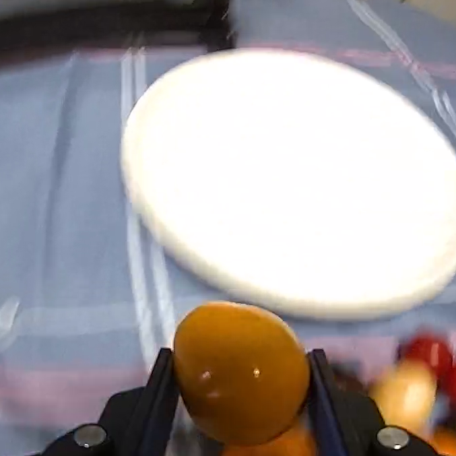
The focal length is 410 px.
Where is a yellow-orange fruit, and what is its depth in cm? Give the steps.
Pixel: (241, 362)
Edges: (175, 373), (308, 373)
Size in pixels = 308 − 175 = 133 px
Actual size ≈ 3.6 cm
Depth = focal length × actual size / size in pixels = 410 × 3.6 / 133 = 11.1 cm
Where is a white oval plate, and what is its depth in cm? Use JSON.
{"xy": [286, 176], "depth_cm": 29.6}
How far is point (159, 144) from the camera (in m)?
0.280
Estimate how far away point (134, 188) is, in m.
0.233
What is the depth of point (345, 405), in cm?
9.0
